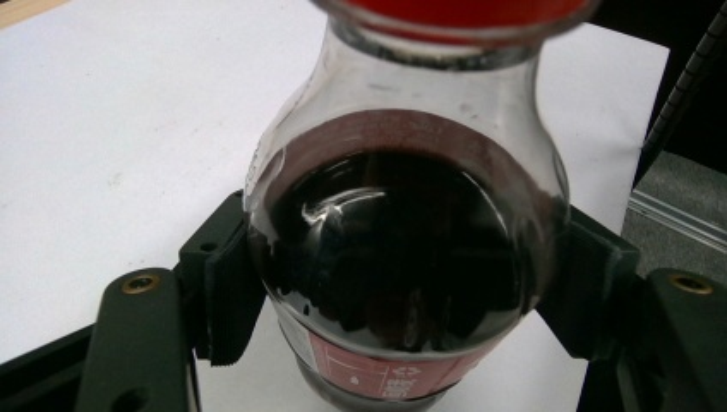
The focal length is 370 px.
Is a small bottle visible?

Yes.

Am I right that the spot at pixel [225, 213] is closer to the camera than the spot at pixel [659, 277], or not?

No.

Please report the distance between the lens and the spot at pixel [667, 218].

91.3 cm.

